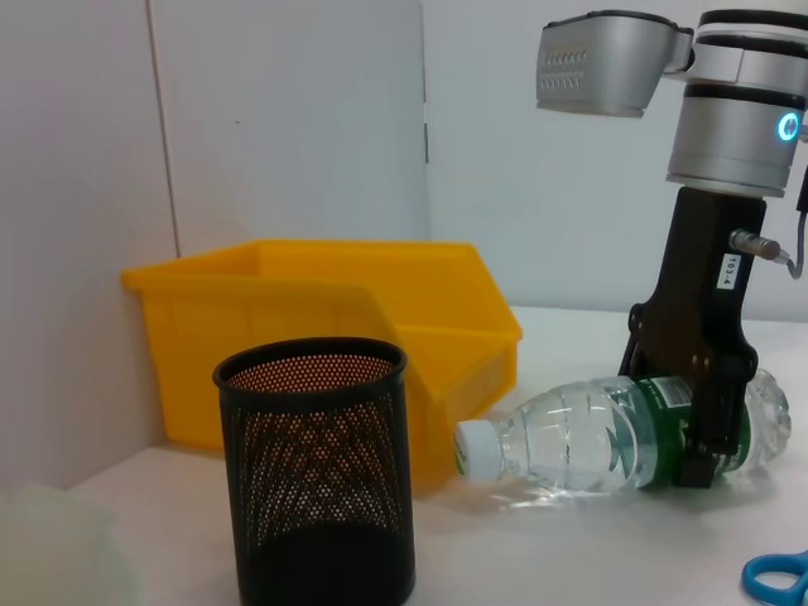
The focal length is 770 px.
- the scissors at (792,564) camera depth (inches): 13.2
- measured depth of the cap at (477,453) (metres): 0.375
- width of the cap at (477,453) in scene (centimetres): 2.4
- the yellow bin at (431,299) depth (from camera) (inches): 20.3
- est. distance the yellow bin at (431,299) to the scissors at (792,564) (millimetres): 260
